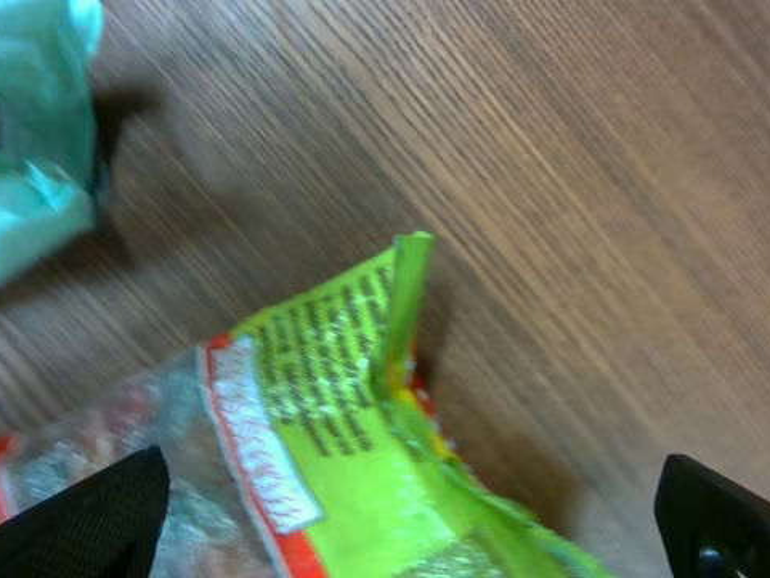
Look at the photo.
[request] How much lateral travel brings the tool tip in line with the teal packet at pixel (2, 158) (m)?
[reply] left: 0.095 m
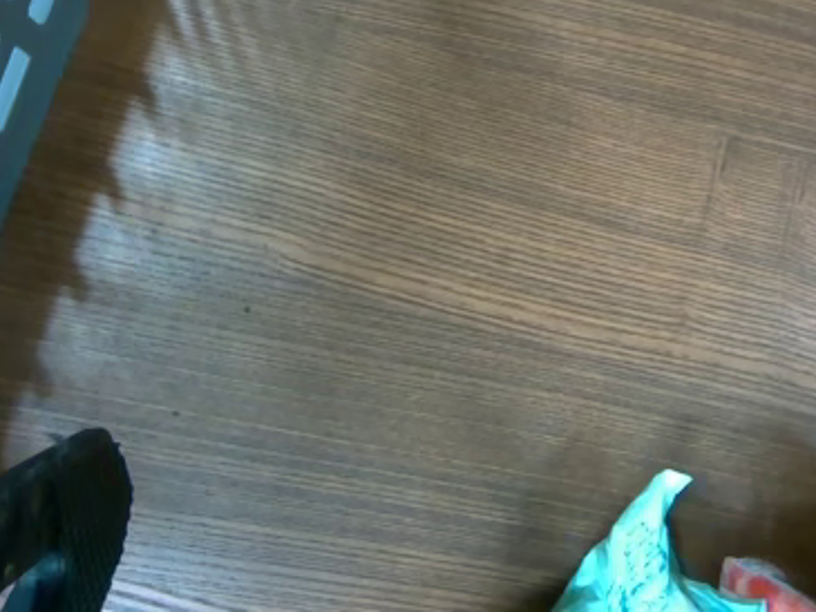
[request] How much lateral travel brings the tool tip in line with the pale green packet at pixel (629, 577) (m)?
[reply] right: 0.047 m
